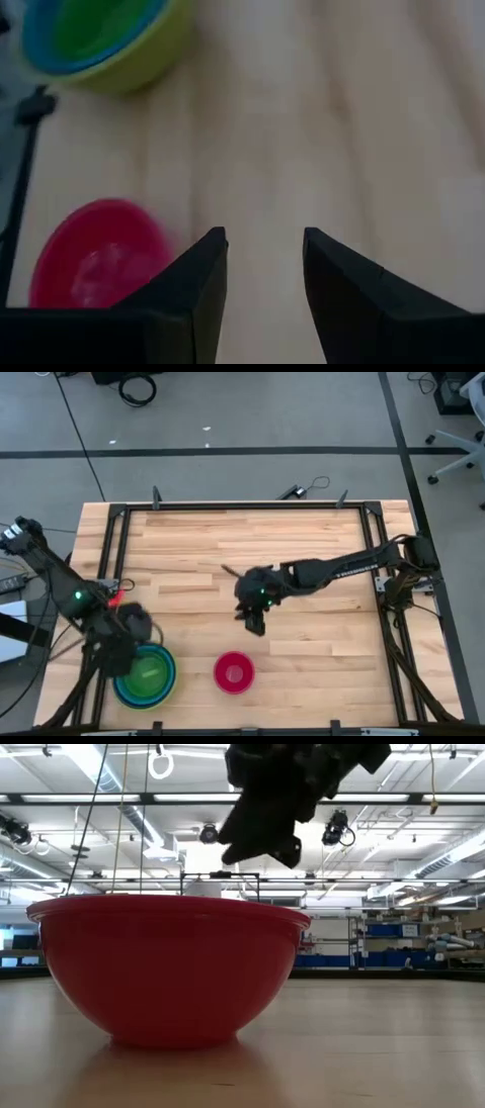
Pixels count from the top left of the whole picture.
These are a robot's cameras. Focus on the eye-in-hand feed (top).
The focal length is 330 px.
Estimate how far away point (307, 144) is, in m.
0.257
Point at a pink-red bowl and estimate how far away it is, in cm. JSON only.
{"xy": [96, 259], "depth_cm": 26.3}
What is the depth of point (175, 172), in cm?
29.3
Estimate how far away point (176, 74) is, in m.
0.334
